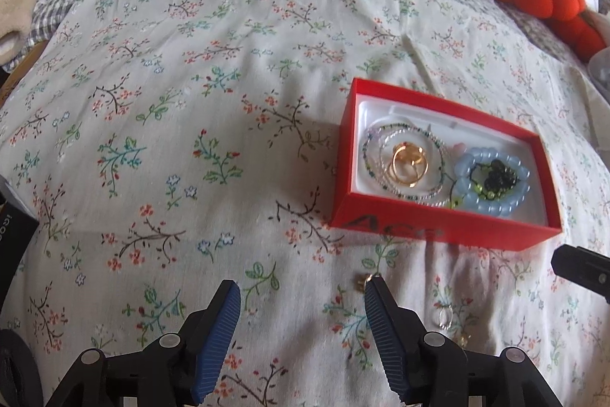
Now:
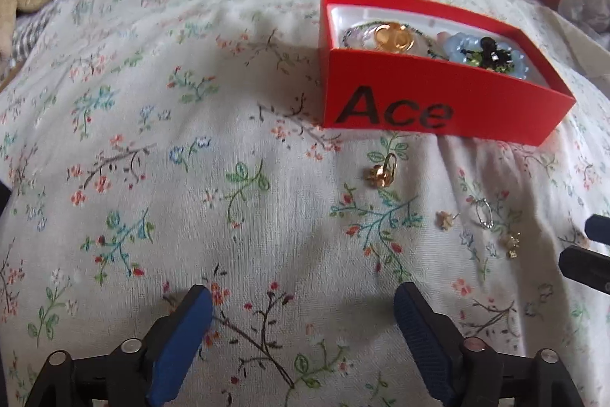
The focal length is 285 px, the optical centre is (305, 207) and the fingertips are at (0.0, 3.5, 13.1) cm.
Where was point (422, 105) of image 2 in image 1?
[418, 227]
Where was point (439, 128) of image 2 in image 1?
[430, 238]
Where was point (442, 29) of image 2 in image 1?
[461, 133]
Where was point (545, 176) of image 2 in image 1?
[511, 287]
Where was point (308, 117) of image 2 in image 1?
[318, 214]
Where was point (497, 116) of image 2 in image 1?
[484, 235]
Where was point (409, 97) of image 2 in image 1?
[408, 223]
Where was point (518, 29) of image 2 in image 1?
[536, 135]
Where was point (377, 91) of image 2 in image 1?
[381, 218]
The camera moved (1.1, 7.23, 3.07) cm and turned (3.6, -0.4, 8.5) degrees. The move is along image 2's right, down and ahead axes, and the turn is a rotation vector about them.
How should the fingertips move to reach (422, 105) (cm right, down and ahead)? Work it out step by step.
In image 1: (418, 227)
Lens distortion: too large to triangulate
Estimated depth ≈ 14.7 cm
Right of the camera ≈ 6.8 cm
Down from the camera ≈ -5.9 cm
From the fingertips = (right, down, depth) − fingertips = (6.8, -5.9, 14.7) − (0.0, 3.5, 13.1) = (6.8, -9.4, 1.6) cm
Between the fingers? no
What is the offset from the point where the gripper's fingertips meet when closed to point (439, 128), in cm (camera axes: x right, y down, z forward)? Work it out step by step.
In image 1: (430, 238)
Lens distortion: too large to triangulate
Estimated depth ≈ 16.4 cm
Right of the camera ≈ 8.7 cm
Down from the camera ≈ -5.1 cm
From the fingertips = (right, down, depth) − fingertips = (8.7, -5.1, 16.4) − (0.0, 3.5, 13.1) = (8.7, -8.6, 3.3) cm
Between the fingers? no
